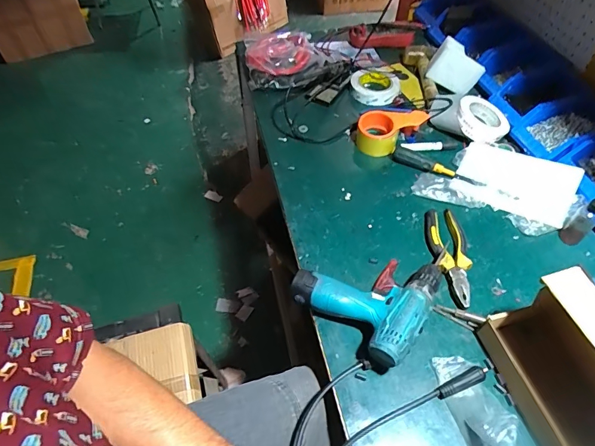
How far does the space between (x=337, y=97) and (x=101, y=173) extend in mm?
1257

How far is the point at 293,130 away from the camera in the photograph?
2.953 feet

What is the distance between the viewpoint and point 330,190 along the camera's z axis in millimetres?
787

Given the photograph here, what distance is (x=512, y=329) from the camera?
0.61 meters

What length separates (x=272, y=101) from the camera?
96.1 centimetres

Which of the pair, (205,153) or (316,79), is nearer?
(316,79)

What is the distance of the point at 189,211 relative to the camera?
1687 mm

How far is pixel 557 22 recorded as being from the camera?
3.103 ft

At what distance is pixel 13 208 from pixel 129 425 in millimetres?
1667

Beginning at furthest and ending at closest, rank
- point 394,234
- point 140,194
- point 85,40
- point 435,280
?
point 85,40 > point 140,194 > point 394,234 > point 435,280

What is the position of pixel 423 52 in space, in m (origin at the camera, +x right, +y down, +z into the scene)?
(0.333, -0.451, 1.047)

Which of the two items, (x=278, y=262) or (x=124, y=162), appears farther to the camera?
(x=124, y=162)

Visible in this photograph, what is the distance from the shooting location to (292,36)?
3.528 feet

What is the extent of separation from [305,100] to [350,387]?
2.235ft

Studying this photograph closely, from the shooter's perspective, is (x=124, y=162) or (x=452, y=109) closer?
(x=452, y=109)

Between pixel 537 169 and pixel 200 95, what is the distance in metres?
1.83

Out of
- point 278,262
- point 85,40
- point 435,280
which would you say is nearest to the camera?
point 435,280

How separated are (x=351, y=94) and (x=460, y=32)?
14.61 inches

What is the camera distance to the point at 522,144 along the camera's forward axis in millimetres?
831

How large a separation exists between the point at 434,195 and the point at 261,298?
0.83 m

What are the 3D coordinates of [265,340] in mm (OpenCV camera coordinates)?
(-110, 402, 1342)

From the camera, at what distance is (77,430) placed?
0.30 m

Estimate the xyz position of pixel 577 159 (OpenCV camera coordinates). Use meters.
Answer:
(0.549, -0.125, 0.769)
